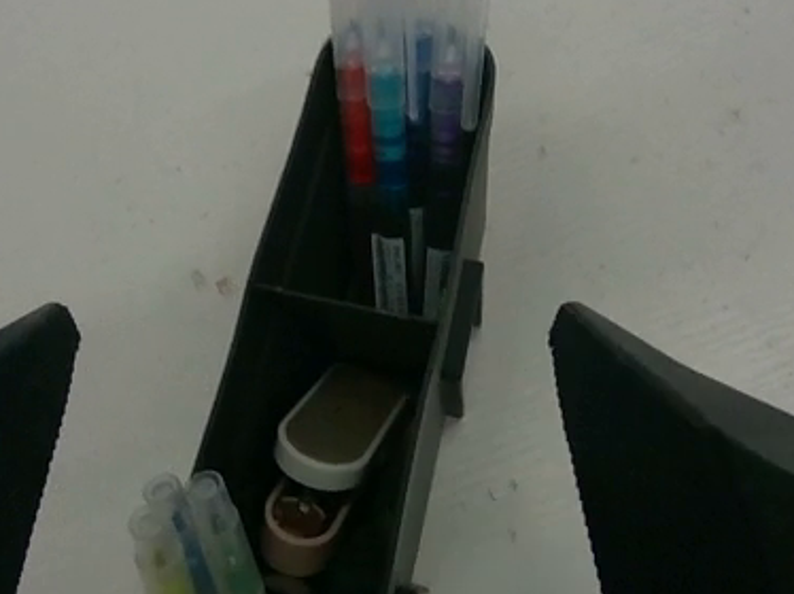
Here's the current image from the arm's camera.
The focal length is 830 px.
Work out how far the black organiser tray at (264, 264) is from the camera's viewpoint. I need it in centimetres. Number only.
21.4

Does the pale eraser block at (338, 427) stretch wider than 6.4 cm? Return a boolean.
false

